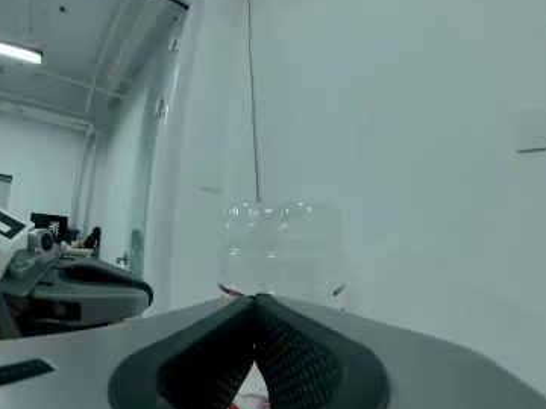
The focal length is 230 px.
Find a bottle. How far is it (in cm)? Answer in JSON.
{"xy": [281, 249], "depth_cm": 34.5}
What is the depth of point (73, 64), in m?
2.660
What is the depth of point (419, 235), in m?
0.458
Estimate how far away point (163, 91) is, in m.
0.932
